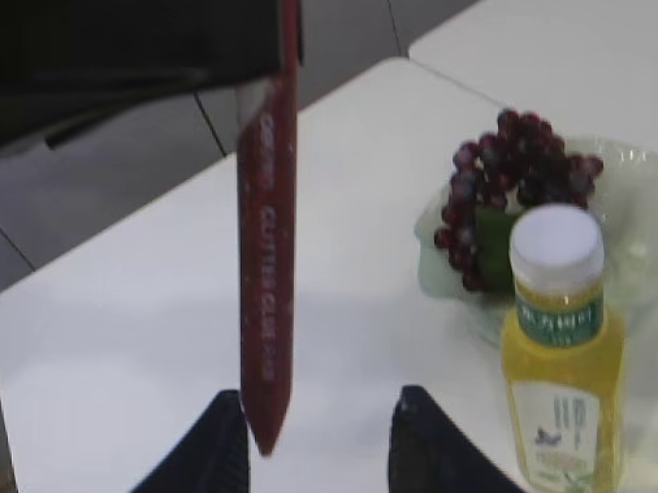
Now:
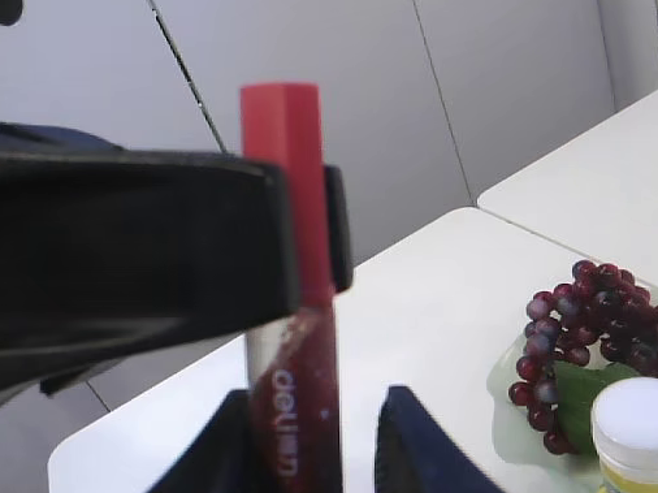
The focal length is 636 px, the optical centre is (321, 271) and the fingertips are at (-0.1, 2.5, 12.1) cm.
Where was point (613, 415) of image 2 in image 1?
[528, 239]
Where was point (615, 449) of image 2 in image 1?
[528, 267]
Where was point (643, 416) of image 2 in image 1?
[555, 240]
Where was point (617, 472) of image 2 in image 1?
[528, 288]
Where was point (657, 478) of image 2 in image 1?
[561, 290]
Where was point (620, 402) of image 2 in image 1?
[536, 226]
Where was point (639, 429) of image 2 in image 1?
[549, 249]
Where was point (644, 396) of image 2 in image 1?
[556, 219]
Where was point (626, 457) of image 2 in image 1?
[537, 274]
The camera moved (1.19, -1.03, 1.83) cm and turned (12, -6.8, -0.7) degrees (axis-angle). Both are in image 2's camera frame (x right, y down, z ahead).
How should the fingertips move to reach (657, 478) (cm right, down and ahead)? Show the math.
Match in image 1: (561, 290)
Lens distortion: too large to triangulate
Depth by eye: about 25.0 cm
Right of the camera: about 13.0 cm
Down from the camera: about 8.0 cm
From the fingertips = (right, down, depth) - fingertips = (13.0, 8.0, 25.0) - (-0.1, 2.5, 12.1) = (13.1, 5.5, 12.9) cm
If I closed now, would that point be between the fingertips? no
